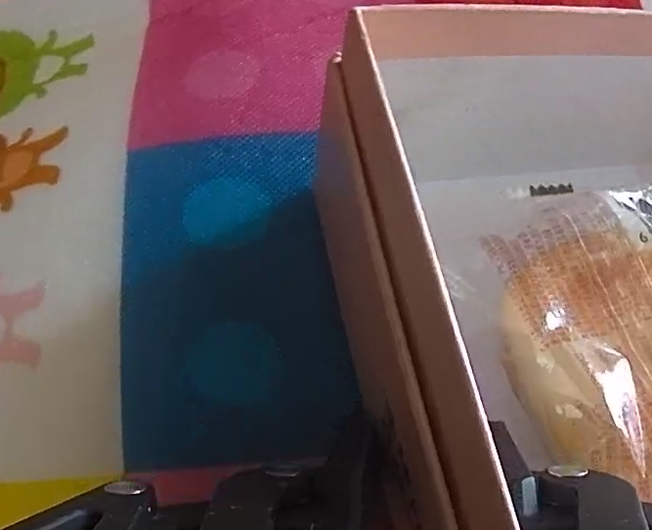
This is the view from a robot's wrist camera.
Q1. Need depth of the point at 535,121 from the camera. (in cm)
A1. about 18.9 centimetres

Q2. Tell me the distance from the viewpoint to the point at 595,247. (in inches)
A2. about 6.9 inches

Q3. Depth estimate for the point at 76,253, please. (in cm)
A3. about 19.6 centimetres

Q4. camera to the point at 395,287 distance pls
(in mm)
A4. about 135 millimetres

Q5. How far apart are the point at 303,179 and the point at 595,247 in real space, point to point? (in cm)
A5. about 8.2 centimetres

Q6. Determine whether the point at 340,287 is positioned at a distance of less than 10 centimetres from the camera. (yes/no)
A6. no

